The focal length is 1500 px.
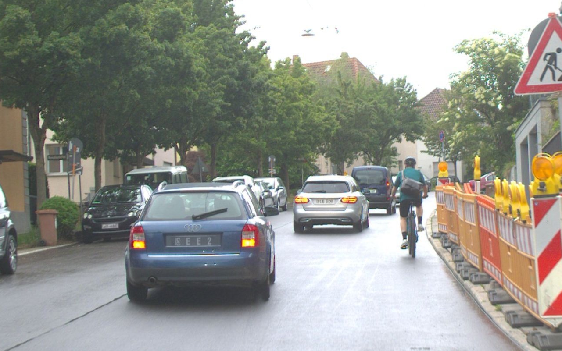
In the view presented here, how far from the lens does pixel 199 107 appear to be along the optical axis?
2079 inches

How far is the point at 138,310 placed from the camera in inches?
667

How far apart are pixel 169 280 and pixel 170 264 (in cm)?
19

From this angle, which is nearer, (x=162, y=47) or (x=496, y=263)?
(x=496, y=263)

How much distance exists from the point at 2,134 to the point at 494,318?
33.4 m

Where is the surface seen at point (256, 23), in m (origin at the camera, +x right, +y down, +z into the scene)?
(-1.08, -6.73, 67.03)

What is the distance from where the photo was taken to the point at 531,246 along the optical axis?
14982 millimetres

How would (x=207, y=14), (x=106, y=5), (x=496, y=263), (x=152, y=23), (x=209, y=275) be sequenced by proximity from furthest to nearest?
1. (x=207, y=14)
2. (x=152, y=23)
3. (x=106, y=5)
4. (x=496, y=263)
5. (x=209, y=275)

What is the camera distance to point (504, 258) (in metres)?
18.4

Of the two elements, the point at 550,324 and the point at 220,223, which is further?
the point at 220,223

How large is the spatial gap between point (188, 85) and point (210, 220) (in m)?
32.9

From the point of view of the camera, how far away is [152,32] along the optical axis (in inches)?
1544

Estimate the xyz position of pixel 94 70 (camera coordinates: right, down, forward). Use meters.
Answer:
(-4.81, -2.70, 38.96)

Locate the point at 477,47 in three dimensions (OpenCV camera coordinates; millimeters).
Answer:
(6117, -3958, 46692)

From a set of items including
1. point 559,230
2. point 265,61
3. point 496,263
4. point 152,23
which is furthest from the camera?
point 265,61

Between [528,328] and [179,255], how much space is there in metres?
4.32

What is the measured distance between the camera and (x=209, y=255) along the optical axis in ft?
55.6

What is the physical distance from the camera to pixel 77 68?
43.5 metres

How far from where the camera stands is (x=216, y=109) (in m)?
53.7

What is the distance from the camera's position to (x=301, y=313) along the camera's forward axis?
649 inches

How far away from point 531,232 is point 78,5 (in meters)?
27.5

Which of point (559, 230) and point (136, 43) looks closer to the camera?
point (559, 230)

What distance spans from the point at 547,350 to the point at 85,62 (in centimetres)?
2609
